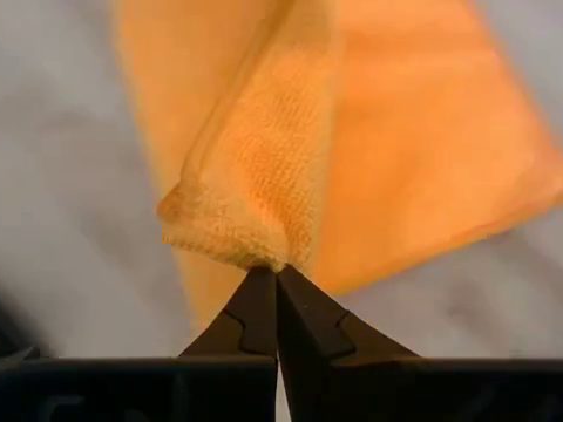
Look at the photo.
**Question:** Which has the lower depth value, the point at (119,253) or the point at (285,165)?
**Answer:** the point at (285,165)

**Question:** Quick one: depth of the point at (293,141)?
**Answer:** 5.1 inches

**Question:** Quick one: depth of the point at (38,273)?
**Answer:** 7.2 inches

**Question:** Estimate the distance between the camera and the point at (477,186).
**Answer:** 7.2 inches

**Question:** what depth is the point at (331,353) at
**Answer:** 2.4 inches

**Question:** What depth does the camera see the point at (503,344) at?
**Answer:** 6.7 inches

